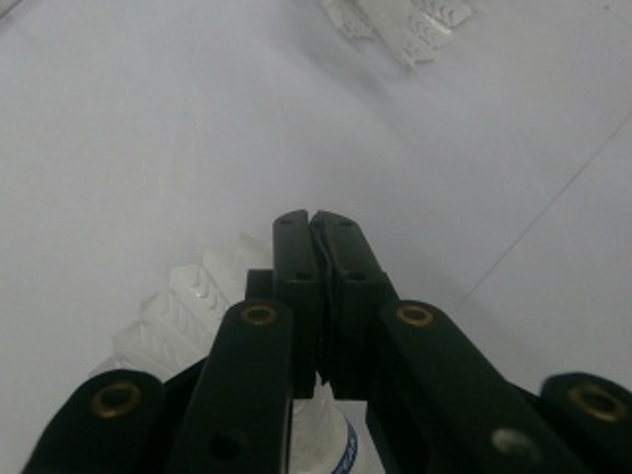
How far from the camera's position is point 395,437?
0.225 feet

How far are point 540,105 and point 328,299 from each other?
0.14 meters

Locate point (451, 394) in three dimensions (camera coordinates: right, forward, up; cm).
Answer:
(1.7, 5.7, -2.0)

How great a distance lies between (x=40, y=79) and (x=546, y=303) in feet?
0.77

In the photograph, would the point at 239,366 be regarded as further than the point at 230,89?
No

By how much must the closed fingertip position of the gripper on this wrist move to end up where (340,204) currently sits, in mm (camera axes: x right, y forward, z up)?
(11, 58, 19)

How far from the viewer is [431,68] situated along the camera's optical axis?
184 millimetres

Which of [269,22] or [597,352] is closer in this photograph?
[597,352]

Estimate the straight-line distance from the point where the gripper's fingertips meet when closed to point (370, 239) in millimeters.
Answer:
59

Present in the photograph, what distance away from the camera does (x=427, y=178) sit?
172 mm

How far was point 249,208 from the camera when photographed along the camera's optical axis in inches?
6.76

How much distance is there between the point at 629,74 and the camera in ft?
0.59

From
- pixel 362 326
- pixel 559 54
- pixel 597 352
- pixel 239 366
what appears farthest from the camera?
pixel 559 54

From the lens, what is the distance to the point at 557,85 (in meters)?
0.18

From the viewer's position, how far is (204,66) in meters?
0.19

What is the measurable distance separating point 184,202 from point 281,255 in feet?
0.32

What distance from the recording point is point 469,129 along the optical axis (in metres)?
0.18

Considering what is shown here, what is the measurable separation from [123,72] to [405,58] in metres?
0.13

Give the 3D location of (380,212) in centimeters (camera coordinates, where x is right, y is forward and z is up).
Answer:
(2.4, 17.0, 1.0)

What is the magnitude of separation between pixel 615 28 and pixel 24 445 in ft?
0.94

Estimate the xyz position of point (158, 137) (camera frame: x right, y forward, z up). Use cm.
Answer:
(-6.8, 18.1, 4.3)

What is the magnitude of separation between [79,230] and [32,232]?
2.2 centimetres

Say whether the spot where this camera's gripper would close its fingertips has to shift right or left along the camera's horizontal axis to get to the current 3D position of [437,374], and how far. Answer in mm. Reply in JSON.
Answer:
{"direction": "right", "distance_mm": 18}

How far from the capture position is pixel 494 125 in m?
0.18

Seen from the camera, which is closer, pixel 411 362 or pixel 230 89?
pixel 411 362

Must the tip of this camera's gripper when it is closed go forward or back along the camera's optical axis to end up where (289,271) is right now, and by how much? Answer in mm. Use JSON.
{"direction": "back", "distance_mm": 29}

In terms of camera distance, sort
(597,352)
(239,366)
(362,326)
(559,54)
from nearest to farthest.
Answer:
(239,366), (362,326), (597,352), (559,54)
